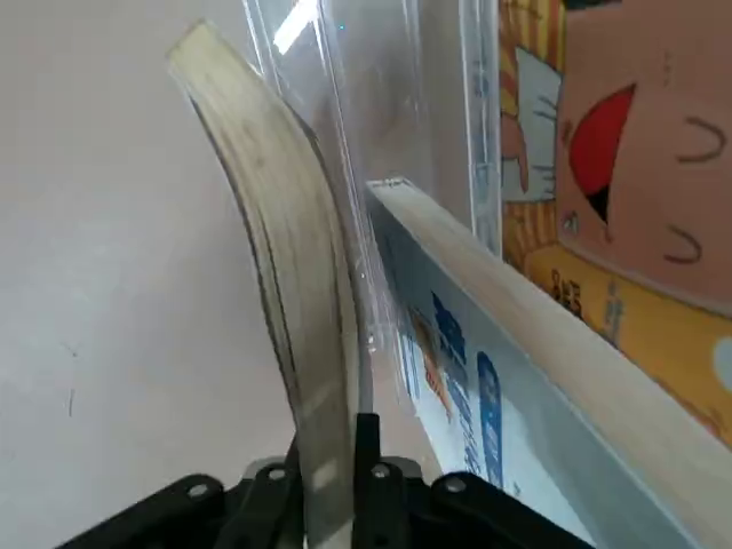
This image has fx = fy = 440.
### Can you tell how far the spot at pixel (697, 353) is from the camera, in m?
Its depth is about 0.093 metres.

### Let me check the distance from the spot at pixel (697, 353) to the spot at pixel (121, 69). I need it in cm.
Roughly 36.5 centimetres.

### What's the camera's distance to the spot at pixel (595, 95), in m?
About 0.105 metres from the camera.

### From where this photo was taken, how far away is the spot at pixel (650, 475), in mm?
Approximately 95 millimetres.

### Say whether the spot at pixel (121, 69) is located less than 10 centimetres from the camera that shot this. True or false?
false

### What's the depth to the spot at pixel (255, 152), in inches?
4.0 inches.

